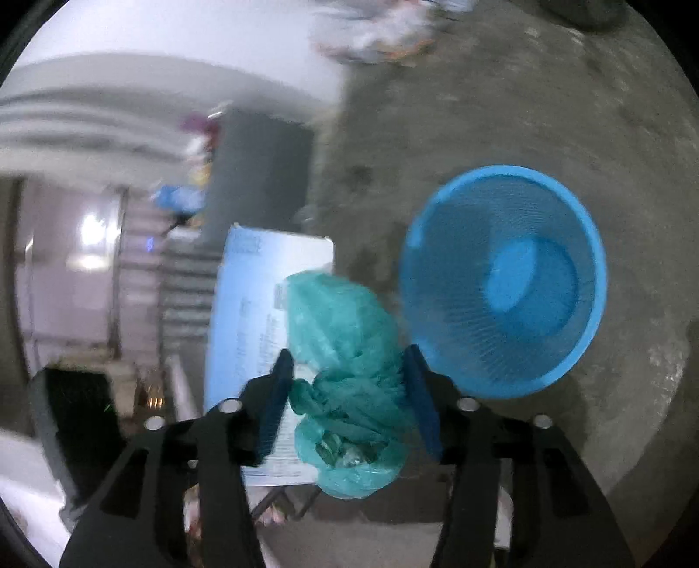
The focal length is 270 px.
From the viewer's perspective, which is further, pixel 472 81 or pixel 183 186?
pixel 183 186

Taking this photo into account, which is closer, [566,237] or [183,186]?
[566,237]

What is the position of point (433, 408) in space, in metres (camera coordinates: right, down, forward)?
(0.028, 0.039, 0.078)

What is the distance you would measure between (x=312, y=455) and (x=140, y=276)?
244.7 cm

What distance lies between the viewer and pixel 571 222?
0.195 metres

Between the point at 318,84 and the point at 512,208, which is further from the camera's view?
the point at 318,84

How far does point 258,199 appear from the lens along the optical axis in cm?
90.6

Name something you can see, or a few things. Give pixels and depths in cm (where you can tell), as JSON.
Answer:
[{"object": "round blue mesh basket", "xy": [459, 245]}, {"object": "box", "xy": [245, 306]}, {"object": "crumpled green plastic bag", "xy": [345, 315], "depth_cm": 11.2}]

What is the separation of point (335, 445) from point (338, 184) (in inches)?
34.19

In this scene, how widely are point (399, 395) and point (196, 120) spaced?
3.632ft

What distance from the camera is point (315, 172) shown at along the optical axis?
99.7 centimetres

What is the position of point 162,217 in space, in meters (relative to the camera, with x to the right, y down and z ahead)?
(-1.548, -0.591, 1.802)

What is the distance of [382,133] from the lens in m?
0.705

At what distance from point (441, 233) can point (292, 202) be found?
0.775 meters

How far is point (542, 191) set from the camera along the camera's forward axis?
0.688 ft

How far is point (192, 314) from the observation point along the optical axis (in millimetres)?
2172

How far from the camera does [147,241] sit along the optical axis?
177.6 centimetres

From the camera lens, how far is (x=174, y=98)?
80.9 cm
